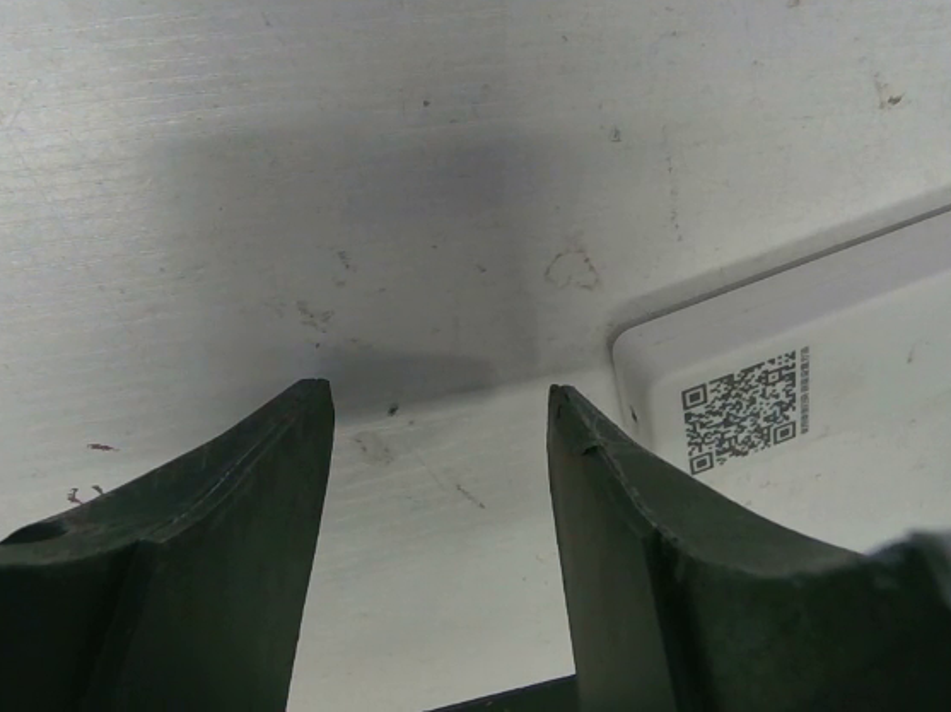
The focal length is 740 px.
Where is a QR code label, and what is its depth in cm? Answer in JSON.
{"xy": [746, 412], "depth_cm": 15.5}
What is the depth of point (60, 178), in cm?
12.2
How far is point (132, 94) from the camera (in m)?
0.12
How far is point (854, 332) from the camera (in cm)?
15.0
